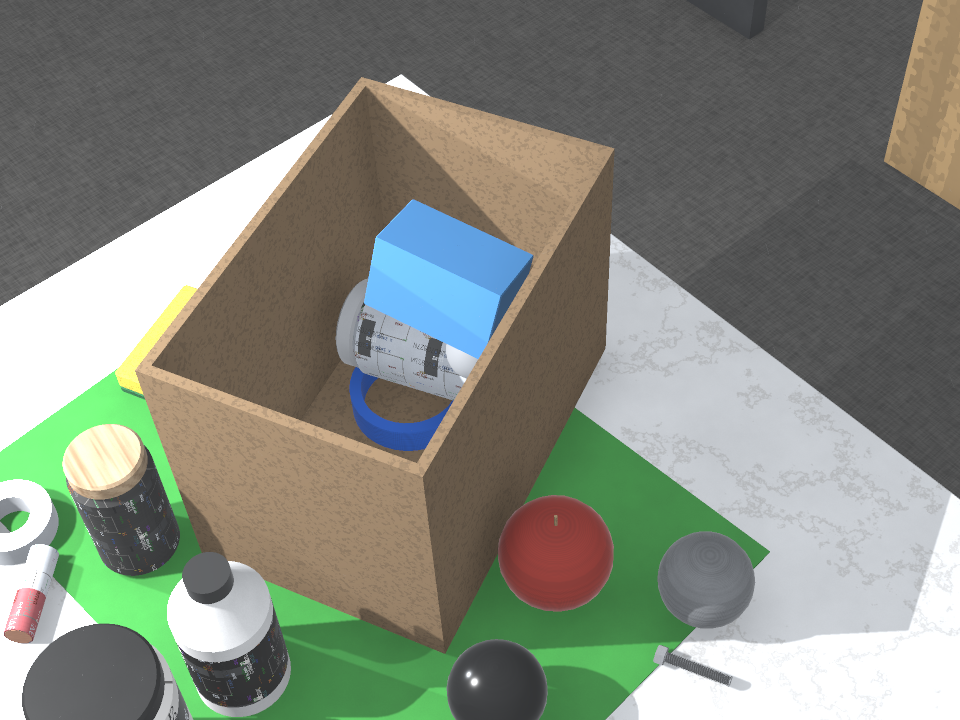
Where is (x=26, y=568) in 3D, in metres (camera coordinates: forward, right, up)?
(1.033, -0.328, -0.151)

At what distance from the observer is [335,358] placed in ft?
3.783

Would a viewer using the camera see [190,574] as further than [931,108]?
No

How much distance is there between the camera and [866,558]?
3.392 ft

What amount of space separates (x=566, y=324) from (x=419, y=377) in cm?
12.0

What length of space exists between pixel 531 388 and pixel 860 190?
131.9 cm

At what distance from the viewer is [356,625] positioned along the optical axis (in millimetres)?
1015

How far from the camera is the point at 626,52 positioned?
238.4cm

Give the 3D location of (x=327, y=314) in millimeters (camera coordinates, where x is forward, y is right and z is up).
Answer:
(1111, -119, 35)

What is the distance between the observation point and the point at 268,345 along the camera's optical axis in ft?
3.385

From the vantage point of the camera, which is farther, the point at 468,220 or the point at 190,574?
the point at 468,220

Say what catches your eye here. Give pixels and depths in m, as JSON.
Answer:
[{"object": "bottle", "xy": [229, 635], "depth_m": 0.900}, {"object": "battery", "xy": [31, 594], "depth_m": 1.019}]

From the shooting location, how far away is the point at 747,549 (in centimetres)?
104.1

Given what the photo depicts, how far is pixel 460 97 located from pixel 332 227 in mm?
1305

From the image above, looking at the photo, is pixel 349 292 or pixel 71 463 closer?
pixel 71 463

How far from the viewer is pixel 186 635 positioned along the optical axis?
2.963ft

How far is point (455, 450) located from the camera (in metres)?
0.870

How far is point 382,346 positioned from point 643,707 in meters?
0.322
